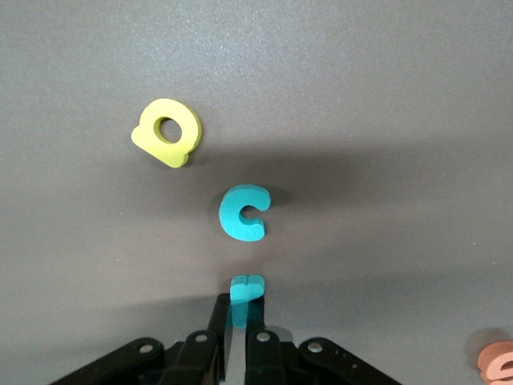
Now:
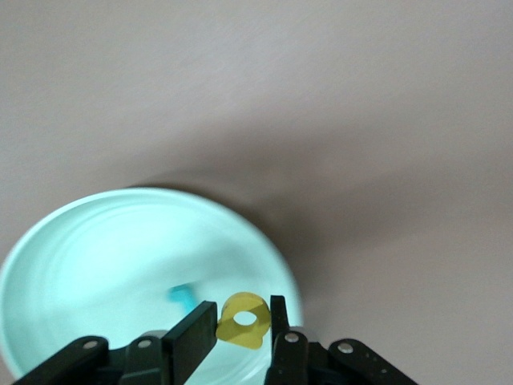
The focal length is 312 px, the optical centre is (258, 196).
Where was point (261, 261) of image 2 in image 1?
out of view
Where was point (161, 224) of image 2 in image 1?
out of view
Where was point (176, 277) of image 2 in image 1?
out of view
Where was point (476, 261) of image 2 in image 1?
[128, 232]
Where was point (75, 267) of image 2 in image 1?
out of view
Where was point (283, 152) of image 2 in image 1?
out of view
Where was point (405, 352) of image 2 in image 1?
[28, 354]
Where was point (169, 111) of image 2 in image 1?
out of view
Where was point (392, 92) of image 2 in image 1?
out of view
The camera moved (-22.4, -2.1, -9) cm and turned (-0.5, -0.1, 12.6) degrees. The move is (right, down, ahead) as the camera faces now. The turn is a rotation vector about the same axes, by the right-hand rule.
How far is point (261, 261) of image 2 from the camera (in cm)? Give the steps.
Match in image 1: out of view, so can't triangulate
Depth by eye ≈ 21.2 cm
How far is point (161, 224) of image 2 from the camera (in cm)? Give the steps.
Match in image 1: out of view, so can't triangulate
Depth by eye ≈ 20.8 cm
